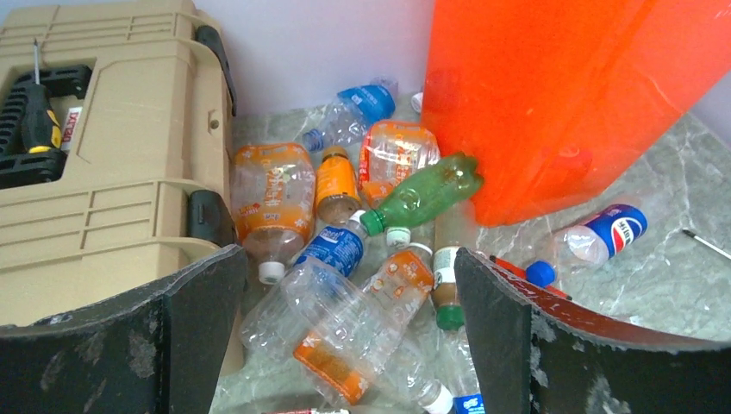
Q: Is the blue label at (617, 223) broader than 3 inches? Return JSON.
A: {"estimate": false}
Q: In camera-relative terms, what left/right, up/down and forward/back movement carries the blue label at (617, 223) to the position of the green cap at (450, 315)? Report lengths in inches. Roughly is fine. Positive means right and down and forward. Return JSON.
A: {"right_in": -9, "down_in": 4, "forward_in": -2}
